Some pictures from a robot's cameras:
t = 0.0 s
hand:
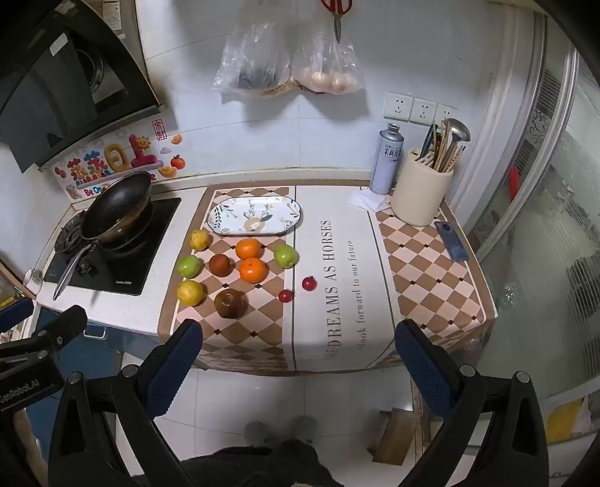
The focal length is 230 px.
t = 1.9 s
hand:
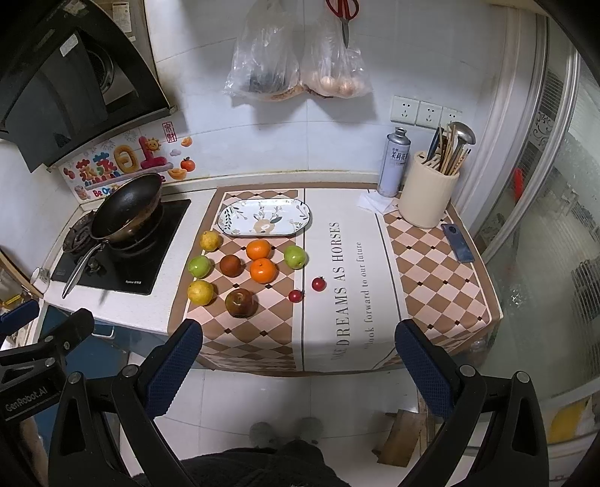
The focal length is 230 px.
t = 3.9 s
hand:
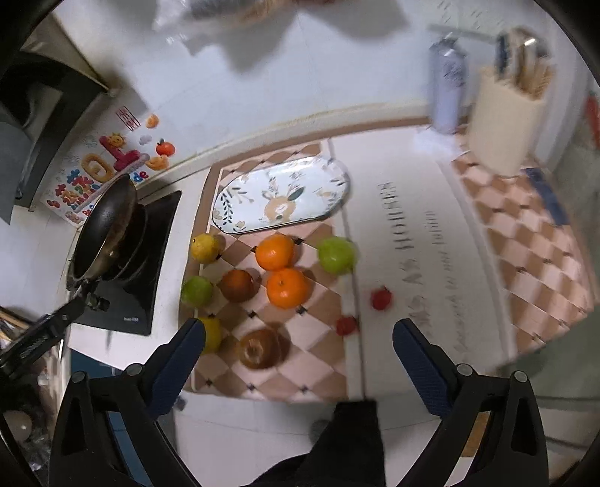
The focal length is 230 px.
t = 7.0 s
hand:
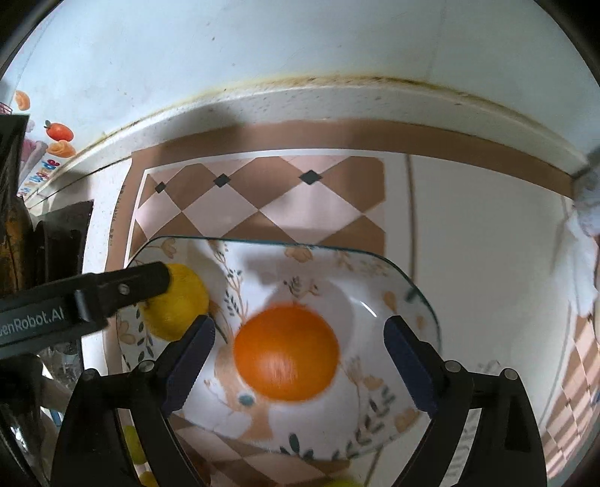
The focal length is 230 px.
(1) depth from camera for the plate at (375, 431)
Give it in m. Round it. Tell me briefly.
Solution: Roughly 0.13 m from the viewpoint.
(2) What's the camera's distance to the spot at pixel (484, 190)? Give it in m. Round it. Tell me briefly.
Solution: 0.15 m or so.
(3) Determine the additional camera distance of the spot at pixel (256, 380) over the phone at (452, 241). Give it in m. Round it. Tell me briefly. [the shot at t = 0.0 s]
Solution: Just about 0.47 m.
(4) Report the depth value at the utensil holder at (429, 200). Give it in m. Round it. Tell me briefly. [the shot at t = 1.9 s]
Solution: Close to 0.58 m.
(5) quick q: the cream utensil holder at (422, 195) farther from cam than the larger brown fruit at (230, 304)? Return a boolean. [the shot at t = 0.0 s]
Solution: True
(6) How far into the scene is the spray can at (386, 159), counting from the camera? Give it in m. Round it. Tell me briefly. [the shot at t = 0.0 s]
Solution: Estimated at 0.64 m.
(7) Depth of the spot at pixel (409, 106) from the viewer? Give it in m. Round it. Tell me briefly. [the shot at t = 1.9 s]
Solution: Estimated at 0.56 m.
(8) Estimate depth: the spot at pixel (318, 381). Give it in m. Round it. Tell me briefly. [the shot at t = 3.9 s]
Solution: Looks like 0.29 m.
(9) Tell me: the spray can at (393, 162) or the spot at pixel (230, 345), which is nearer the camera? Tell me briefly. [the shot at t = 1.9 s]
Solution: The closer one is the spot at pixel (230, 345).
